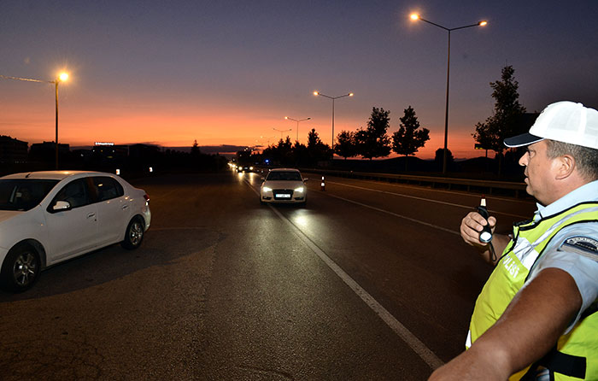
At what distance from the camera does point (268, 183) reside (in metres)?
17.3

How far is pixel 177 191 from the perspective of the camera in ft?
84.4

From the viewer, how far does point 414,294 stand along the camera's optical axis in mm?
5680

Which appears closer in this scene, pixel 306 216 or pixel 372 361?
pixel 372 361

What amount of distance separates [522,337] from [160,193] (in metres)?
24.9

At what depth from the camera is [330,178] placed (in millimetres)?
46219

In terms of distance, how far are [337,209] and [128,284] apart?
1055 cm

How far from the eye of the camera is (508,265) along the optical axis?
162 centimetres

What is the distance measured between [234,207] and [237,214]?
2.56 meters

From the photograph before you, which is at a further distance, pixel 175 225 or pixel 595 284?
pixel 175 225

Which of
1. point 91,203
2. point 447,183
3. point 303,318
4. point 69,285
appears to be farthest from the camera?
point 447,183

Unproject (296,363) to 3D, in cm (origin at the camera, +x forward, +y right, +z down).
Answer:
(364, -3, 158)

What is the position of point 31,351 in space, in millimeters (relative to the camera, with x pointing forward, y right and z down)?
(3852, -2579, 1550)

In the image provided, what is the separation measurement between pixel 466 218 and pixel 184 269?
5730mm

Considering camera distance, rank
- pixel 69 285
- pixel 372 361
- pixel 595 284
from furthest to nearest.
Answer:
pixel 69 285 → pixel 372 361 → pixel 595 284

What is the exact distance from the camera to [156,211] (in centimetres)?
1542

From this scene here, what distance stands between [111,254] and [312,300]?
15.9 ft

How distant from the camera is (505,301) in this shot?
159cm

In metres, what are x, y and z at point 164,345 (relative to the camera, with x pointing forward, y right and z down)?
(4.01, -1.35, 1.55)

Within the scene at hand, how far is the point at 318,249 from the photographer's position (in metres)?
8.66

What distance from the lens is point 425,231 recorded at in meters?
10.9

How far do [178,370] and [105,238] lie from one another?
479cm

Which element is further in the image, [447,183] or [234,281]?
[447,183]
